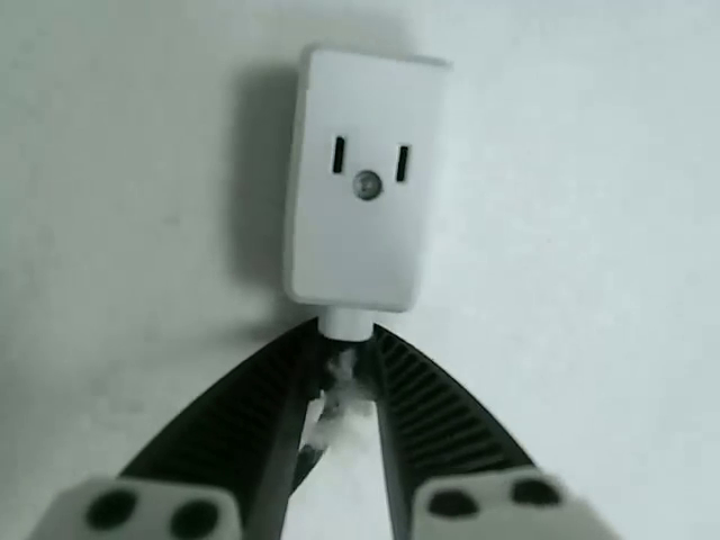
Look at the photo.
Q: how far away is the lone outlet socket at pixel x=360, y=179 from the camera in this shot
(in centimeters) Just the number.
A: 10.7
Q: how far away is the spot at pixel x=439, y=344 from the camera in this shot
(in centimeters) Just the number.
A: 13.8
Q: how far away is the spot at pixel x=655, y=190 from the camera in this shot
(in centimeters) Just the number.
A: 14.1
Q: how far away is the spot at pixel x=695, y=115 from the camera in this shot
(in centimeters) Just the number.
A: 13.9
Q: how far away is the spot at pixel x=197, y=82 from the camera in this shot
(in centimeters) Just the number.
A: 11.4
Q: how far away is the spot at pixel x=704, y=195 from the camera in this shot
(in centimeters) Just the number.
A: 14.4
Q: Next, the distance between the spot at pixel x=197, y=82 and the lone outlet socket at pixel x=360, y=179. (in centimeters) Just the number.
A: 4.3
